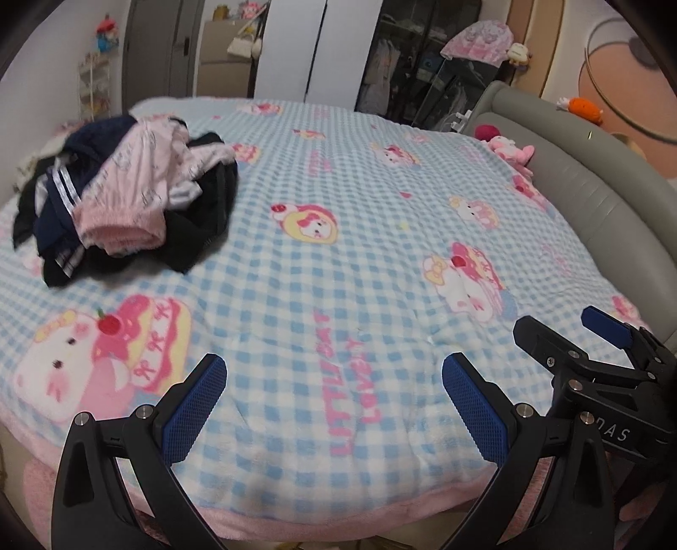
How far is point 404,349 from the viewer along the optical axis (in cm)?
27.8

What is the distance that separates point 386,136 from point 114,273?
109.6 cm

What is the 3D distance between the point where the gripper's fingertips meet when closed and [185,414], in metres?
0.080

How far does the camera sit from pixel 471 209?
2.014ft

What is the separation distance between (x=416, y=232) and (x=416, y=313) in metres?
0.213

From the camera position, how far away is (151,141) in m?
0.292

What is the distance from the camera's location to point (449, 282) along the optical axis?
37.5 cm

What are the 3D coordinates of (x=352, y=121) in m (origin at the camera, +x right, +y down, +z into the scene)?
(0.094, -0.746, 1.063)

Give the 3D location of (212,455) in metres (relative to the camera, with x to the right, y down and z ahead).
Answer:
(-0.101, 0.147, 0.167)

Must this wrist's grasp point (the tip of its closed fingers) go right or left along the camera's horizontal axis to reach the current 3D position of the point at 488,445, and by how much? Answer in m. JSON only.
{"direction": "right", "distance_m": 0.050}

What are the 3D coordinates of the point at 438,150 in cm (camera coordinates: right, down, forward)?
(43.4, -52.7, 90.5)

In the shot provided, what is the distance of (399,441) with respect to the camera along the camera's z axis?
0.663ft

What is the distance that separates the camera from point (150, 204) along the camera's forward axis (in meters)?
0.272

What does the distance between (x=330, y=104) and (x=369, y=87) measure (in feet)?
1.098

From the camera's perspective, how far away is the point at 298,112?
3.670ft

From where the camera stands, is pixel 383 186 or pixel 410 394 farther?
pixel 383 186

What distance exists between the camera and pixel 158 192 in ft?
0.966

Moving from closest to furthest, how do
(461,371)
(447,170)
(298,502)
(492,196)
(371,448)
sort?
(461,371), (298,502), (371,448), (492,196), (447,170)

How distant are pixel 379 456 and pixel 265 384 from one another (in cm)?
12.4

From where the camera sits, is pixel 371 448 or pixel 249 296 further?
pixel 249 296

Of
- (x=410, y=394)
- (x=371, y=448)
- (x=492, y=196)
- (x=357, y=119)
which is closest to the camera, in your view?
(x=371, y=448)

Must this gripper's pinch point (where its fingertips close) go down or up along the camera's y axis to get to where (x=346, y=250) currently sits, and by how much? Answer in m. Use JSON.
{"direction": "up", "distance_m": 0.080}

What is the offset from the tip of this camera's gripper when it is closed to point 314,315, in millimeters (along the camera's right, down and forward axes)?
(-20, 5, 166)

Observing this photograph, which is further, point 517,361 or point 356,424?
point 517,361

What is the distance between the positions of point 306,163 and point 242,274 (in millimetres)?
460

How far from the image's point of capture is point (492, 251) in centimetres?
49.3

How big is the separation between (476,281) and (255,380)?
1.196 feet
